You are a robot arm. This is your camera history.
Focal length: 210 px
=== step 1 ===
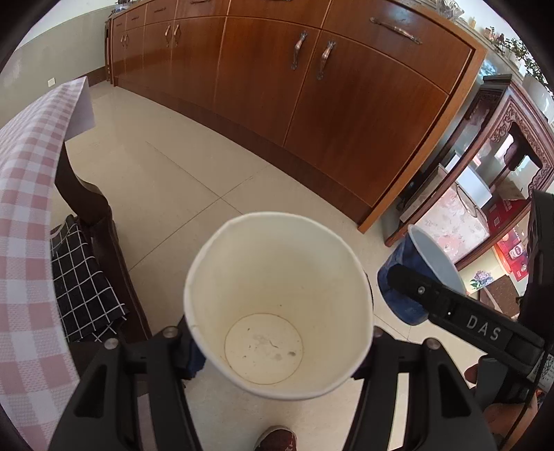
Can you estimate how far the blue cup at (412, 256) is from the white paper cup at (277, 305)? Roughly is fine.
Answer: 10 centimetres.
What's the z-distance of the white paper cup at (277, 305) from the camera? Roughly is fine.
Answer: 12 centimetres.
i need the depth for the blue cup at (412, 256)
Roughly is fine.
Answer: 12 centimetres.
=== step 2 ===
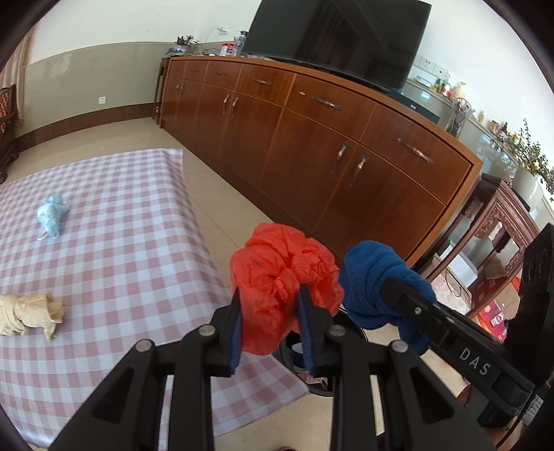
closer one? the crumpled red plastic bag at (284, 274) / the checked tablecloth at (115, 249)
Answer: The crumpled red plastic bag.
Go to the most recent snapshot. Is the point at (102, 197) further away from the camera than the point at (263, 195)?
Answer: No.
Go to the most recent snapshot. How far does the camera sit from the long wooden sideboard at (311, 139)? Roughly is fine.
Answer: 79 centimetres.
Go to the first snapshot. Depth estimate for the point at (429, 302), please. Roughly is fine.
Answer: 10 centimetres.
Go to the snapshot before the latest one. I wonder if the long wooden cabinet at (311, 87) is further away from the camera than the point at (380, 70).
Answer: Yes.
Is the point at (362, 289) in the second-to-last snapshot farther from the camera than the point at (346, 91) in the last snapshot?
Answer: No.
